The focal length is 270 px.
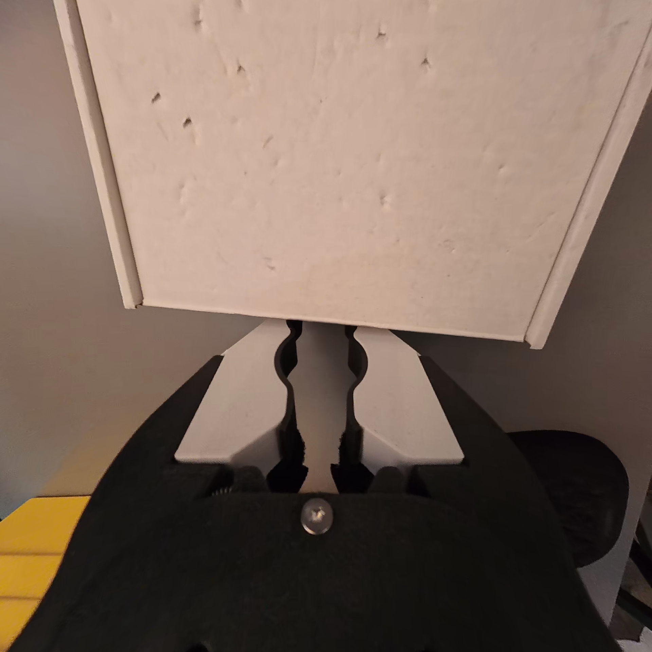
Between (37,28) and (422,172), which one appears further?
(37,28)

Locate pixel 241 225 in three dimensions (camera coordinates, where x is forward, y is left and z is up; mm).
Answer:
(92, 28, 34)

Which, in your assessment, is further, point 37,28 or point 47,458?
point 47,458

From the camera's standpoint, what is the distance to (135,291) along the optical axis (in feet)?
0.346

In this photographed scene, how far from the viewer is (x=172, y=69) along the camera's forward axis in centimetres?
7.6

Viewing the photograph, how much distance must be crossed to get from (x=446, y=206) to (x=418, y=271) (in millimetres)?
21

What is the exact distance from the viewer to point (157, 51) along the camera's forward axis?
75 millimetres

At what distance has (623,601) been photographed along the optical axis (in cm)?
105.4

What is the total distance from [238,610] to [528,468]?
63 mm

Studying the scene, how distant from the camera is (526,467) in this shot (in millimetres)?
61

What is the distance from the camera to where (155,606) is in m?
0.041

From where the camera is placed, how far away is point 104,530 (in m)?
0.052

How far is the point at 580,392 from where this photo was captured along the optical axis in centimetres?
16.2

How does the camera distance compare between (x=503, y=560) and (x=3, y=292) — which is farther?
(x=3, y=292)

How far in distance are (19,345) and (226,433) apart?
22.5 centimetres

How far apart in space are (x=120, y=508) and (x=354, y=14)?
0.410 ft

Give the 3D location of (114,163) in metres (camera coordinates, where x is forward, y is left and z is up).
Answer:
(0.088, 0.068, 0.052)

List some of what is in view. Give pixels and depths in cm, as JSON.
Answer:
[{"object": "dented white box", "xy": [335, 159], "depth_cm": 8.1}]
